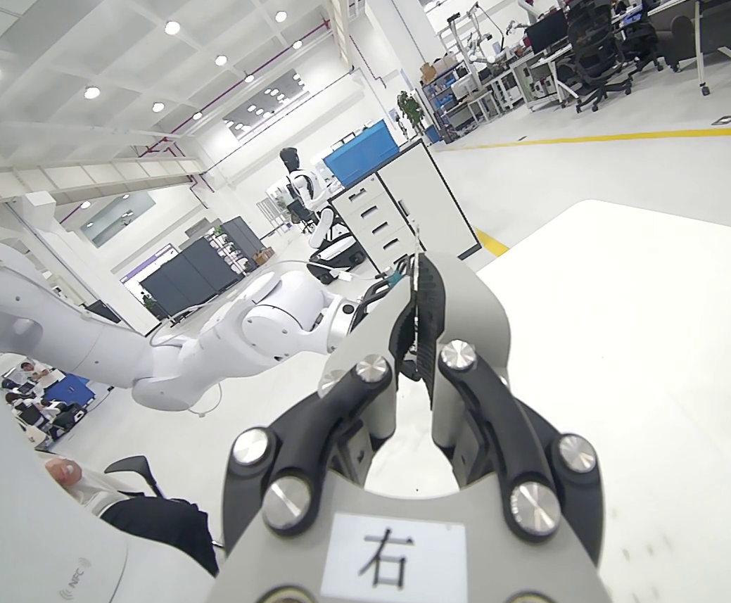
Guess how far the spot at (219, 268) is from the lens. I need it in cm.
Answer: 635.0 cm.
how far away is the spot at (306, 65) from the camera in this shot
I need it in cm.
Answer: 639.1 cm.
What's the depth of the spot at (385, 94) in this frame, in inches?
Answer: 253.5 in.
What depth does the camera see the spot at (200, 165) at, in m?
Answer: 7.076 m.
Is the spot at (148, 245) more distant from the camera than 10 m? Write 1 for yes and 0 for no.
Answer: 0
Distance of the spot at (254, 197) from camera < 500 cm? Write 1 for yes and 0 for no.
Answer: 0
